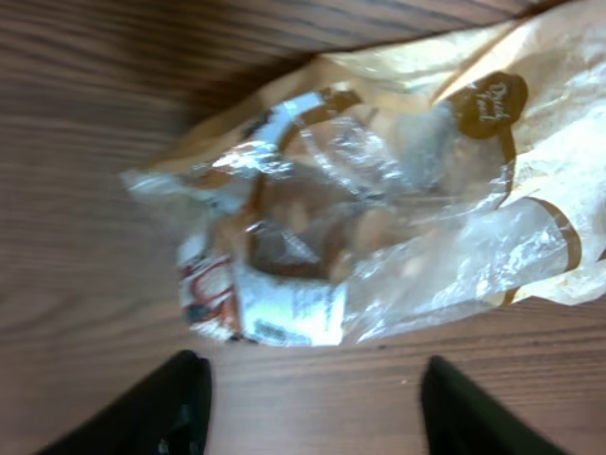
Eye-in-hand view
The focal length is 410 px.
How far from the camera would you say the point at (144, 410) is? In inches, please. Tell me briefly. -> It's roughly 2.6 inches from the lens.
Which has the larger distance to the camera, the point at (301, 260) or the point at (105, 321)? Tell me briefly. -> The more distant is the point at (105, 321).
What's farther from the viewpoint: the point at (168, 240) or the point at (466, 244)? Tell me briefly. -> The point at (168, 240) lies farther out.
